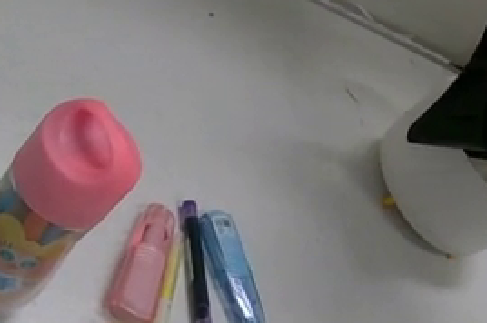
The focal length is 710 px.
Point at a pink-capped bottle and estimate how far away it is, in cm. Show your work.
Pixel: (77, 164)
Endpoints: (2, 180), (74, 244)
Apparent size = √((74 − 2)² + (244 − 180)²) = 96 px
Actual size ≈ 3.7 cm
Depth = focal length × actual size ÷ apparent size = 710 × 3.7 ÷ 96 = 27.4 cm
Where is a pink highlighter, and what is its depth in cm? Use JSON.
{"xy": [133, 296], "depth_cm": 38.8}
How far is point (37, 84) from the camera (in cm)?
42.9
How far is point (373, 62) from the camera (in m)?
0.76
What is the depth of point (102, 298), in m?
0.39
